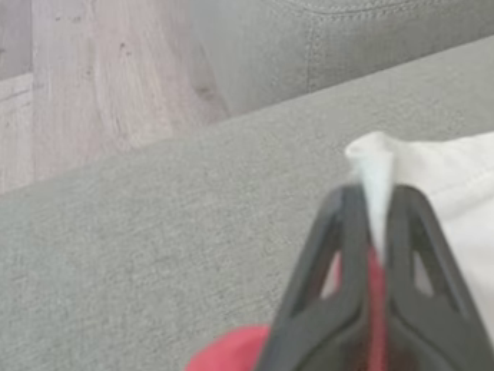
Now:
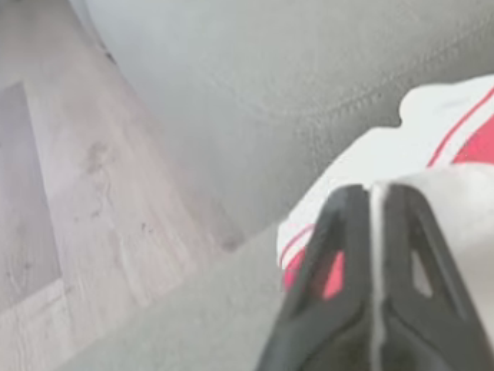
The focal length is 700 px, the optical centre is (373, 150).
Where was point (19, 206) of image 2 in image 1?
out of view
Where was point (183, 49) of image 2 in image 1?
out of view
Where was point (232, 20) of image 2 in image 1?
out of view
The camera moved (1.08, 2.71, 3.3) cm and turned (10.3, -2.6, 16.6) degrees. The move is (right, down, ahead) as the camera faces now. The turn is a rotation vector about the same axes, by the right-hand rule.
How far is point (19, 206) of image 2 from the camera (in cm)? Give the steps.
Same point in image 1: out of view, so can't triangulate
Estimated depth ≈ 133.0 cm
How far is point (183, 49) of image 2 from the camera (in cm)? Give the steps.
Same point in image 1: out of view, so can't triangulate
Estimated depth ≈ 69.2 cm
